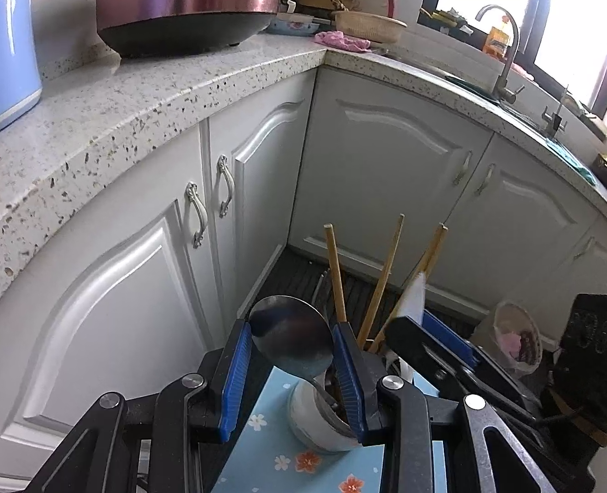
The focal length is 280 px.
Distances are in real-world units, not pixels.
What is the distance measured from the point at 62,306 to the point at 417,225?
84.5 centimetres

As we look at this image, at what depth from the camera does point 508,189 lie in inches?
23.58

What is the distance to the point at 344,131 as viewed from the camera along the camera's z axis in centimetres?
68.8

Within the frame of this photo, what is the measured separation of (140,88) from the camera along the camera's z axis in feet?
0.699

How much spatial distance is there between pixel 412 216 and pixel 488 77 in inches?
29.47

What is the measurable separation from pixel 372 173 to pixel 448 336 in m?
0.637

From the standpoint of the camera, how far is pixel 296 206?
3.030ft

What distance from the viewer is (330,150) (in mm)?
741

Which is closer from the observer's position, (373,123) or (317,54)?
(317,54)

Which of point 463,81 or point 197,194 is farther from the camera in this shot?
point 463,81

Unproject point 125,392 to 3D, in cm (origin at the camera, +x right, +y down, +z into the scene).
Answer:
(-24.4, 19.8, 29.2)

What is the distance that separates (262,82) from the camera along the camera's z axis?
334mm

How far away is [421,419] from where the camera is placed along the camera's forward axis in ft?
0.194

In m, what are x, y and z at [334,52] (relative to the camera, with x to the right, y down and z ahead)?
(0.075, -0.443, 0.528)

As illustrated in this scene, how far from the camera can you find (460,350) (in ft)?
0.537

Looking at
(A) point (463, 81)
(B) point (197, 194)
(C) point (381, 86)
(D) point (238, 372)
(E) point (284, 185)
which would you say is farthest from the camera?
(A) point (463, 81)

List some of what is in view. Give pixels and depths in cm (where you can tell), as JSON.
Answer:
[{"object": "pink rice cooker", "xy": [189, 5]}, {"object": "blue flowered mat", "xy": [294, 489], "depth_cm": 22.0}, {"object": "speckled counter", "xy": [111, 115], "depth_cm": 16.7}, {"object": "steel utensil cup", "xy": [317, 421], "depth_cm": 19.4}, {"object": "metal spoon", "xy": [289, 335], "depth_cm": 11.6}, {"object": "sink faucet", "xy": [513, 49]}]

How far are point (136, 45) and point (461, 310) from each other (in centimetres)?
122.2
